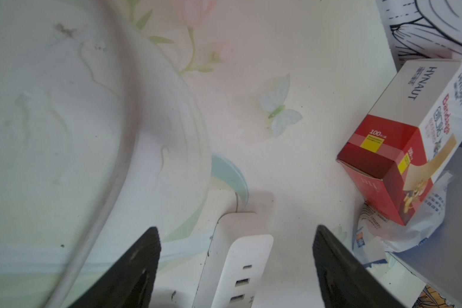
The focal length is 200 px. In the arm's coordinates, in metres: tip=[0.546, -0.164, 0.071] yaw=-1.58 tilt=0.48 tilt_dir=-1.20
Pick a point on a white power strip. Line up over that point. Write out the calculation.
White power strip: pixel (240, 247)
Going straight down, the gripper lands at: (205, 178)
Error right in the image ≈ 0.016 m
Error up in the image ≈ -0.044 m
Image right, in the arm's axes = (cos(yaw), sin(yaw)) = (cos(-1.58), sin(-1.58)) = (-0.009, -1.000)
Image up, in the arm's axes = (-sin(yaw), cos(yaw)) = (1.000, -0.009)
Move = error right × image right + error up × image up = 0.016 × (-0.009, -1.000) + (-0.044) × (1.000, -0.009) = (-0.044, -0.016) m
Goal = tip + move = (0.546, -0.164) + (-0.044, -0.016) = (0.502, -0.180) m
Length of the move = √((-0.044)² + (-0.016)²) = 0.047 m
Lined up to begin with (within 0.02 m)? 0.047 ≥ 0.02, so no
